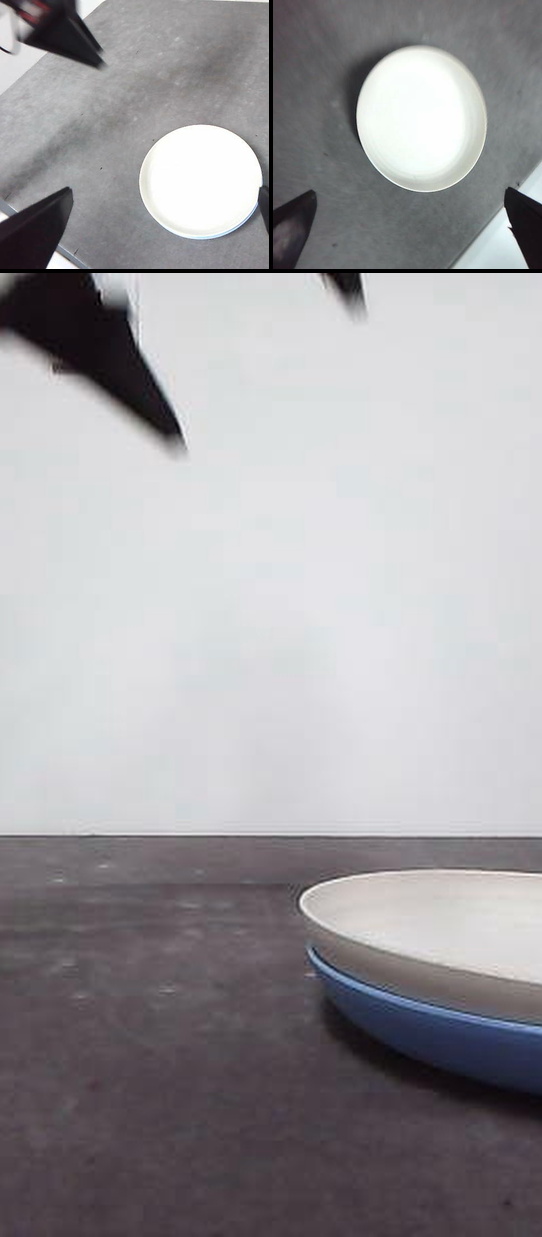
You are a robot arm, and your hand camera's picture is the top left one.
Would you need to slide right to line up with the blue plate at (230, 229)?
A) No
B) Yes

B

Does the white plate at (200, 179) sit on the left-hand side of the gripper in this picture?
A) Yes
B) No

B

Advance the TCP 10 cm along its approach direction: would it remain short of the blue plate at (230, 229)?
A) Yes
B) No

A

